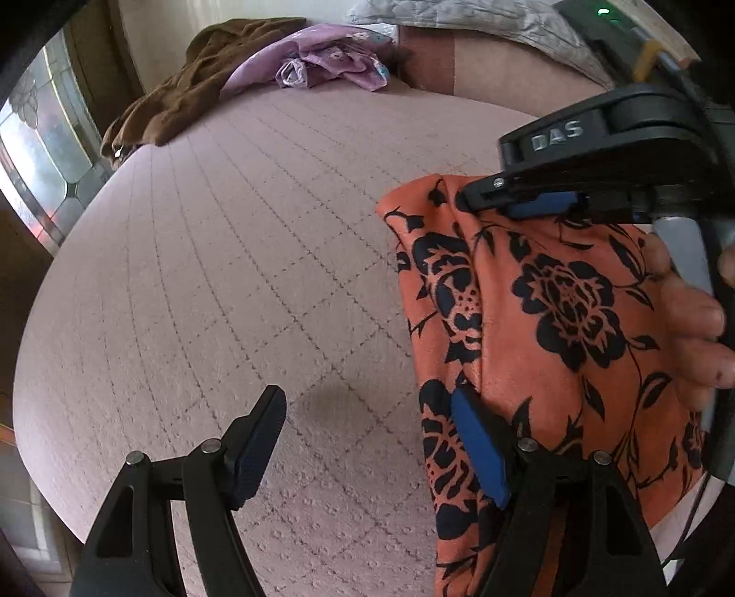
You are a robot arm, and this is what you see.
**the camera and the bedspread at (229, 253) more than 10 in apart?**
No.

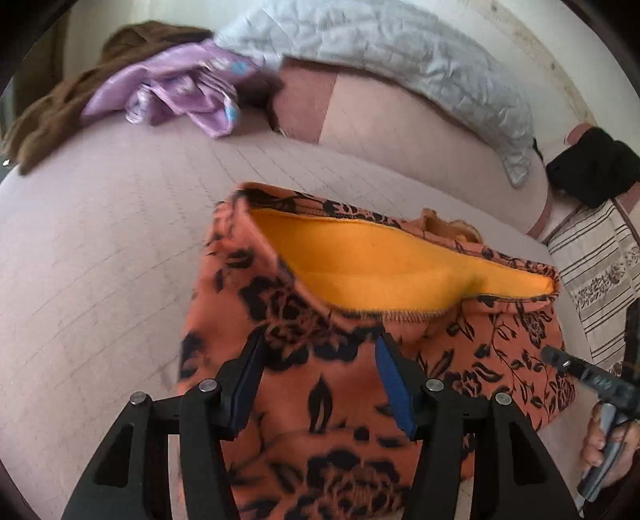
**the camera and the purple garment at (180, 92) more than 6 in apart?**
Yes.

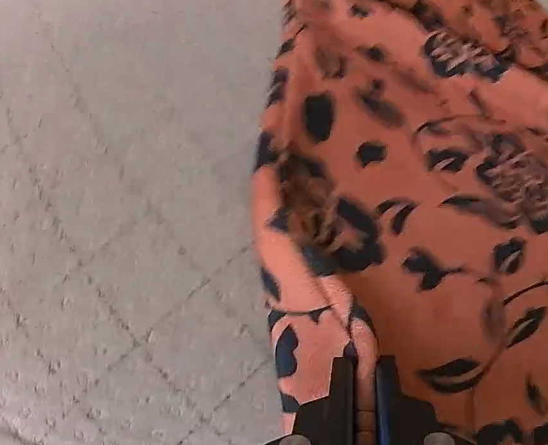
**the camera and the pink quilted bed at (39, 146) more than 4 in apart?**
Yes.

